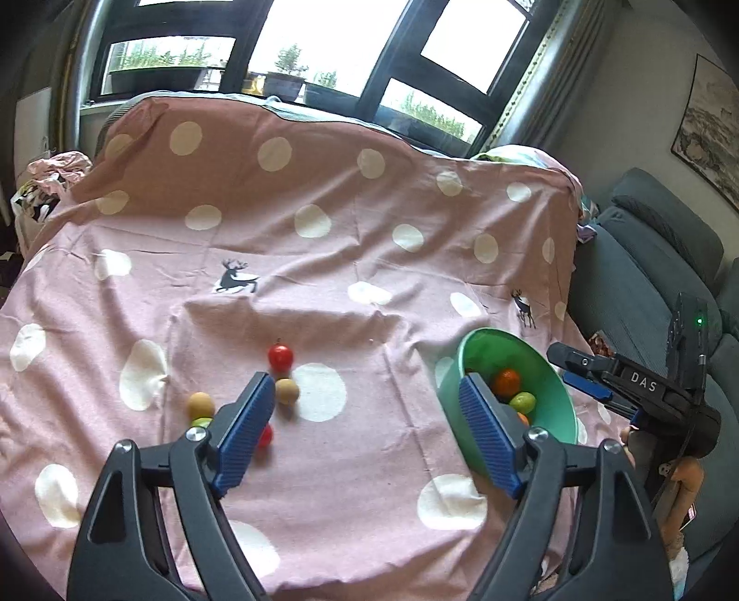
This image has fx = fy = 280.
I want to know how far the cloth at pixel (323, 278) is from the camera. (Unit: centimeters) Round it. Spell it out.
forty-one centimetres

what depth is point (404, 146) at
(Unit: centimeters) Round it. Spell it out.
fifty-eight centimetres

What's the depth to the red fruit at pixel (280, 357), in centimeters? Round it. Spell it out.
twenty-eight centimetres

is point (168, 169) behind point (515, 274) depth-wise
nope

what is distance of point (457, 411) to the camera
(Unit: centimeters) Round it. Spell it out.
twenty-seven centimetres

does the camera sit more than 40 centimetres from point (435, 205)
yep

In this picture, how far from the camera is point (343, 79), in centimeters? Round it. Spell it out.
ninety-four centimetres

